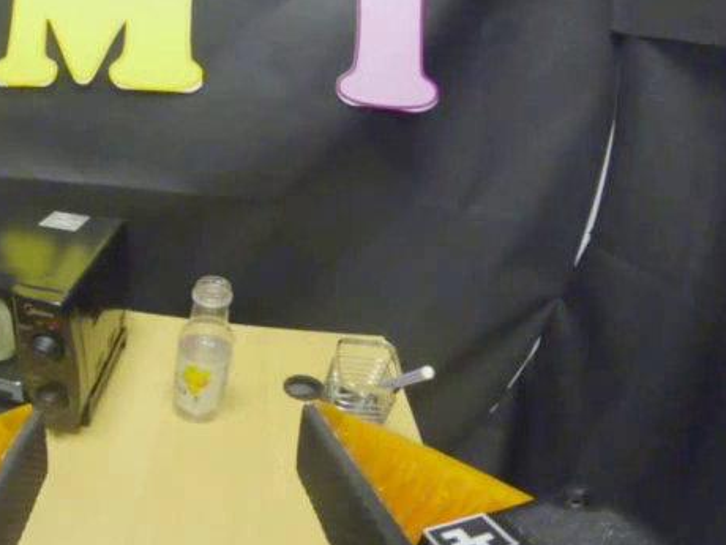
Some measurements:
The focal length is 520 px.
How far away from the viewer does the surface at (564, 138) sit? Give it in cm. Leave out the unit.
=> 83.2
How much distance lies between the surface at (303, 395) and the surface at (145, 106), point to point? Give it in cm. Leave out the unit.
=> 53.6
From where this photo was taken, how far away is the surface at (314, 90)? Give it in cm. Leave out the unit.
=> 73.2
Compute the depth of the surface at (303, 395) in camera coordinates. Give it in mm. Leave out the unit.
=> 644
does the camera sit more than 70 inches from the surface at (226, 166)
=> nope
